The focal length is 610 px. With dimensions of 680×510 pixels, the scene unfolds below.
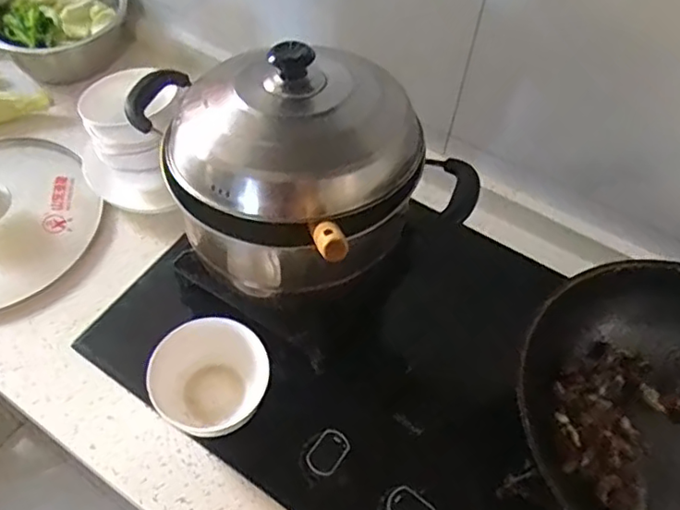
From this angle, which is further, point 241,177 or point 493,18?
point 493,18

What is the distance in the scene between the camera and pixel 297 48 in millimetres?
561

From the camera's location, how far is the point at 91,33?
1.025m

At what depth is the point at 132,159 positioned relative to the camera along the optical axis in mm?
803

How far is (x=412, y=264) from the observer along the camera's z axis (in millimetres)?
844

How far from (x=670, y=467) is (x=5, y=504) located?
1.545m

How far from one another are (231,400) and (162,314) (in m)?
0.149

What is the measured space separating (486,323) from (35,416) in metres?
0.594

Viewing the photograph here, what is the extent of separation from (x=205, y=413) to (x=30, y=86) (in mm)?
702

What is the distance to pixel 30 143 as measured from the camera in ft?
3.080

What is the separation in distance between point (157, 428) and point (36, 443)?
1.053 metres

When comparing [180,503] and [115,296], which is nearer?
[180,503]

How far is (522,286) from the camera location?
86.5 cm

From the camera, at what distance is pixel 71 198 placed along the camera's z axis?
861 mm

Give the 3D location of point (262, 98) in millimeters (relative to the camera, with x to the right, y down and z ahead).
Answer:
(-75, -151, 589)

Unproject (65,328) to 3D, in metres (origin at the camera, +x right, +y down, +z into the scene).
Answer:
(-0.349, 0.093, 0.762)

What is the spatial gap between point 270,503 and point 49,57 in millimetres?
775

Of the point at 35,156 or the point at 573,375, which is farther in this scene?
the point at 35,156

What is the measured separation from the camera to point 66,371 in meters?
0.737

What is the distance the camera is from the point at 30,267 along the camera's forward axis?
2.738 feet

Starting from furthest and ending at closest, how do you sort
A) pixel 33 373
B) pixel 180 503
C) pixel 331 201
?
1. pixel 33 373
2. pixel 180 503
3. pixel 331 201

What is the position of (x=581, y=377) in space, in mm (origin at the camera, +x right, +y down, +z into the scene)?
(250, 127, 650)

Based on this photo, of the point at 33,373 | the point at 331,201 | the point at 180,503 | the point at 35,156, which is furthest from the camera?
the point at 35,156
